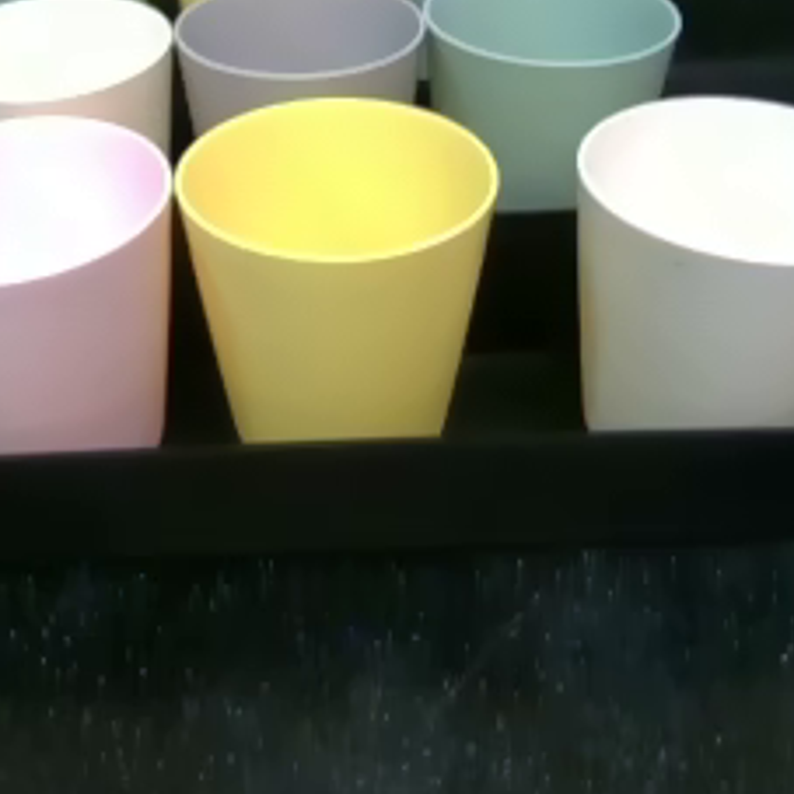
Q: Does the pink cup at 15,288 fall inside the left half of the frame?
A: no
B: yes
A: B
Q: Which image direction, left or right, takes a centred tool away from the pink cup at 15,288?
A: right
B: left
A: A
